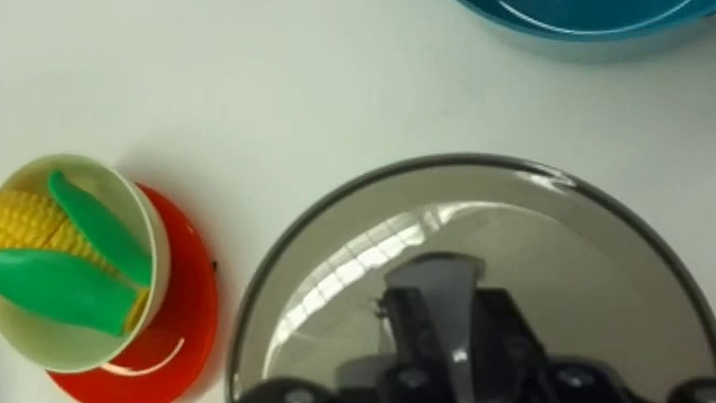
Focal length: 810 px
Which sits in front relative to the camera, point (374, 276) or point (37, 289)?
point (374, 276)
Work out whether point (686, 228) or point (64, 133) is the more distant one.
point (64, 133)
Work out whether point (696, 361) or point (219, 104) is the more distant one.
point (219, 104)
Work out how far point (416, 209) is from the camera's viewpoint. Give it in centimetres. Round it. Digits only.
19
What's the spatial distance between point (696, 361) and point (37, 289), in centimetres? Round it. Digits only.
21
